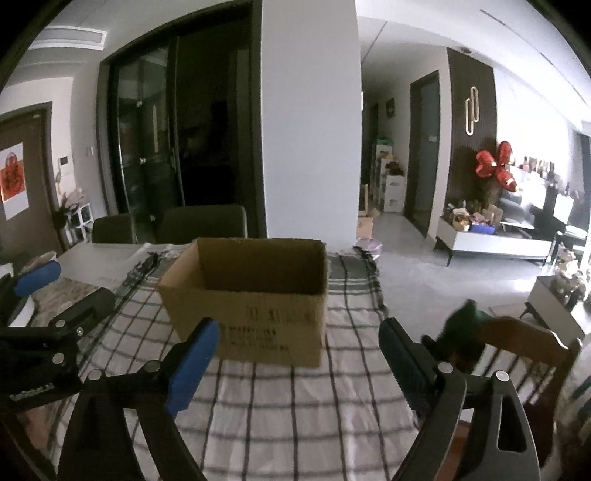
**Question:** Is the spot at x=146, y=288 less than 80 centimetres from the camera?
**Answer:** Yes.

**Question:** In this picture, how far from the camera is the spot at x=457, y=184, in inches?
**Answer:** I'd say 73.5 inches.

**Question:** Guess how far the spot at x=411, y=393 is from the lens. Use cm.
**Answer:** The spot at x=411, y=393 sits about 7.3 centimetres away.

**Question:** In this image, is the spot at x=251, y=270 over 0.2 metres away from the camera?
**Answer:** Yes.

